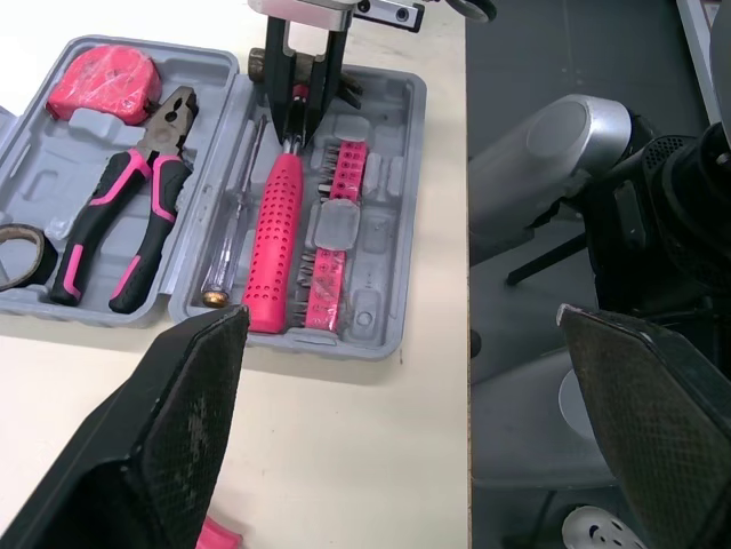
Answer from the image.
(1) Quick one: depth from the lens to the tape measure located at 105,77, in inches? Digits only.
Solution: 11.3
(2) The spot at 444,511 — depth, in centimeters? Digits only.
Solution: 21.0
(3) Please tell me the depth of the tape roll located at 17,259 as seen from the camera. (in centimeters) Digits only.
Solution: 24.3
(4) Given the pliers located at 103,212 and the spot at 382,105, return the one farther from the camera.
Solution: spot at 382,105
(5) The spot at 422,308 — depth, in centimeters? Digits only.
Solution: 25.3
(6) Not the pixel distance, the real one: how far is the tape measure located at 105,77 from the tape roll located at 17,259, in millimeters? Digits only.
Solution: 129
